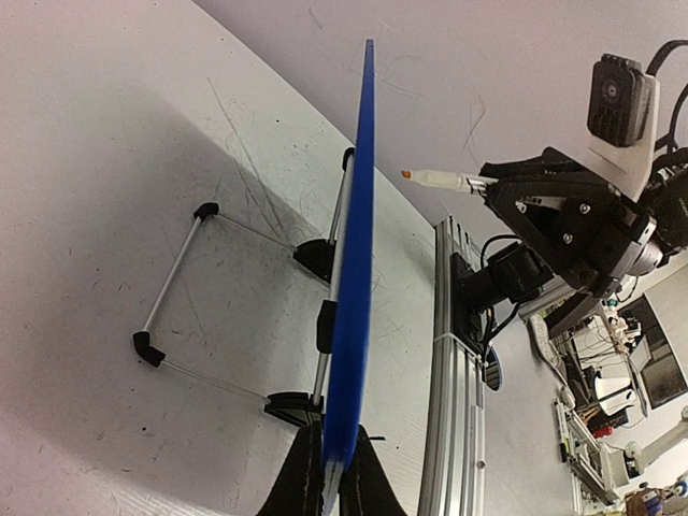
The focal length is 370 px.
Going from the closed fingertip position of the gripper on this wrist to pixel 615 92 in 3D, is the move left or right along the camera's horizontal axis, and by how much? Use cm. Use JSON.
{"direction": "right", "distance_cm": 16.8}

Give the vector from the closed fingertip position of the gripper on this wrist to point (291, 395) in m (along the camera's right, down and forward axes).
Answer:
(-0.034, 0.061, 0.179)

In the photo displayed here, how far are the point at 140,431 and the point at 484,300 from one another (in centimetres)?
50.4

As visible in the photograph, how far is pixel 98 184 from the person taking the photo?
0.25m

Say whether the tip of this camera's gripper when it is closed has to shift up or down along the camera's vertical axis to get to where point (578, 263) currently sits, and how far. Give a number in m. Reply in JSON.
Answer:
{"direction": "up", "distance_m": 0.044}

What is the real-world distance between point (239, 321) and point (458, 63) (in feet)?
1.76

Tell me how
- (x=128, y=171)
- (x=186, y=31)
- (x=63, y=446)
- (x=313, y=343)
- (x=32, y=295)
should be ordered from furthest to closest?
(x=186, y=31)
(x=313, y=343)
(x=128, y=171)
(x=32, y=295)
(x=63, y=446)

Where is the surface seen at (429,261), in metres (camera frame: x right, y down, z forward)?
(0.159, 0.018, 0.601)

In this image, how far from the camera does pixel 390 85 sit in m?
0.59

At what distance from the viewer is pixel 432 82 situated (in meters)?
0.57

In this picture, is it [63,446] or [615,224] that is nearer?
[63,446]

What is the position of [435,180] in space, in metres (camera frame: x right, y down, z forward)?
(0.051, -0.036, 0.177)

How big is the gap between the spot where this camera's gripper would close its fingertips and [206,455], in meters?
0.16

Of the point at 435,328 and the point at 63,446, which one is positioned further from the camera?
the point at 435,328

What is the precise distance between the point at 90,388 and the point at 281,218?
25.9cm

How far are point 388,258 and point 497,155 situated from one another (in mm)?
314

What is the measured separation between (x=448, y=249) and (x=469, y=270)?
5.6cm

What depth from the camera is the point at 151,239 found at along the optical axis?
0.26m

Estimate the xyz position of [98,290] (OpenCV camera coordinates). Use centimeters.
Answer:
(-16.0, 2.7, 21.2)

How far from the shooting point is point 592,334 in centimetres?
313.8

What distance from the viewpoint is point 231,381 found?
25.0 centimetres

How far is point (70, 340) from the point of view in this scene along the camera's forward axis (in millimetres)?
182

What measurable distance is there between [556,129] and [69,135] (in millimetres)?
717

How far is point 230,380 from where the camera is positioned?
0.821 ft

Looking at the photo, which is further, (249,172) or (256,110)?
(256,110)

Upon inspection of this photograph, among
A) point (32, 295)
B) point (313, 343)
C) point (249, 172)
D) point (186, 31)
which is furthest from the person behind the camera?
point (186, 31)

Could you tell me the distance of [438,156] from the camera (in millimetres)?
645
